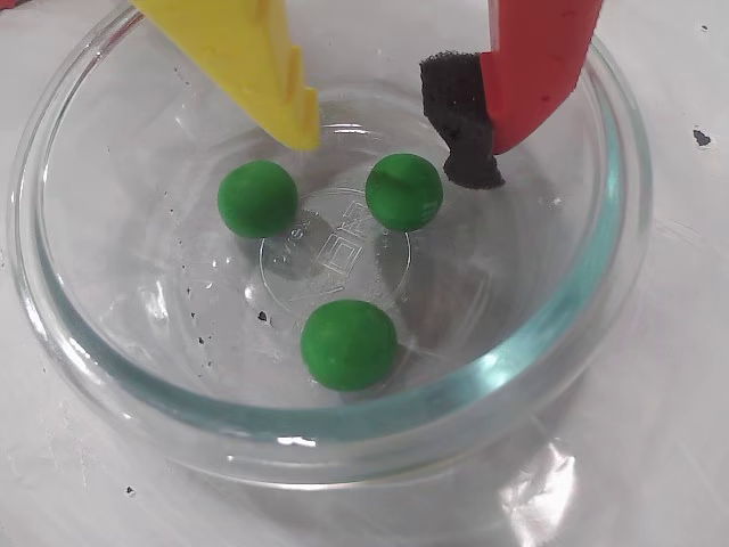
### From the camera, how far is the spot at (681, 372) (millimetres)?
108 mm, roughly.

